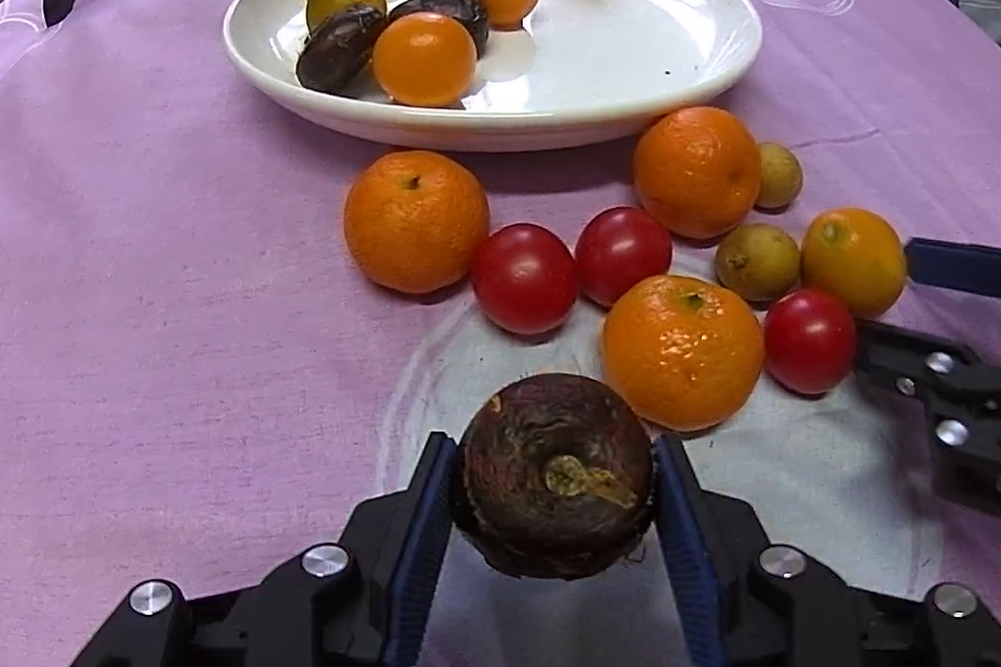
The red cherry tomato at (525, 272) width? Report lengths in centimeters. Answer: ~2.8 cm
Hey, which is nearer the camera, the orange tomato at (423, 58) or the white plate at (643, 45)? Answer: the orange tomato
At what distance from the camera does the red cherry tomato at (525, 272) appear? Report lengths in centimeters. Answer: ~16.0 cm
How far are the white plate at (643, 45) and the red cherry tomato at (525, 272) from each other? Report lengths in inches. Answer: ~6.7 in
